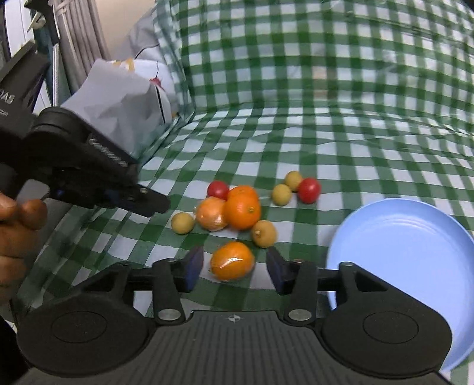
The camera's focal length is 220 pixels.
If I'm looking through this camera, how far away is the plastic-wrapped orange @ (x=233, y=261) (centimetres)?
Its depth is about 19 centimetres.
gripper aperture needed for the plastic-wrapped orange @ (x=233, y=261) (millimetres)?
Maybe 41 millimetres.
